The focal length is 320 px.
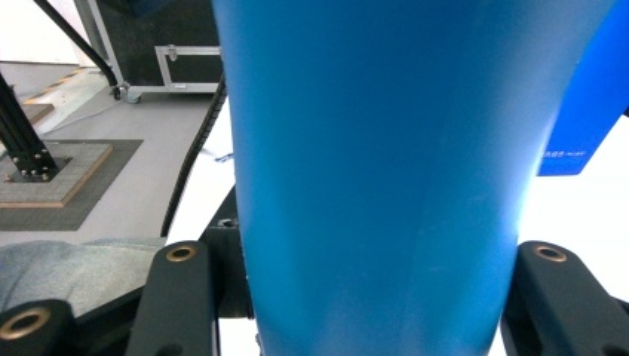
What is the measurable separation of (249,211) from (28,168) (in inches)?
65.74

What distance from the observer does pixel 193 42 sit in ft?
5.513

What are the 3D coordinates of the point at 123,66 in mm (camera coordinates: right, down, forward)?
(-1039, -610, 1751)

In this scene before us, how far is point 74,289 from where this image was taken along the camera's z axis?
0.347m

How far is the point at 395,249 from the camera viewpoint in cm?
5.0

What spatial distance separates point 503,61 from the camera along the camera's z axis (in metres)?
0.038

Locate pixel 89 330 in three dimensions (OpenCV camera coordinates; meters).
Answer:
(-0.045, 0.031, 0.064)

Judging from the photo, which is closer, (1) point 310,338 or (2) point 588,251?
(1) point 310,338

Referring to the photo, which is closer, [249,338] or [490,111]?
[490,111]

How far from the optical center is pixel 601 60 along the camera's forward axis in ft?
0.808

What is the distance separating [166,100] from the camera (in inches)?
78.57

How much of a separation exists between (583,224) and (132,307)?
328mm

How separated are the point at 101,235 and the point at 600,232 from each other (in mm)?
1326

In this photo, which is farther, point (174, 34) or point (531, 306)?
point (174, 34)

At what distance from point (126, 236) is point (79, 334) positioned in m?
1.245

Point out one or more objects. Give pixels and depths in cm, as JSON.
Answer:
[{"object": "blue wall", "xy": [371, 149], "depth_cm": 4.3}]

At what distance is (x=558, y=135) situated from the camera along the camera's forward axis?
287mm

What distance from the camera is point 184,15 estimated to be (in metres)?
1.601
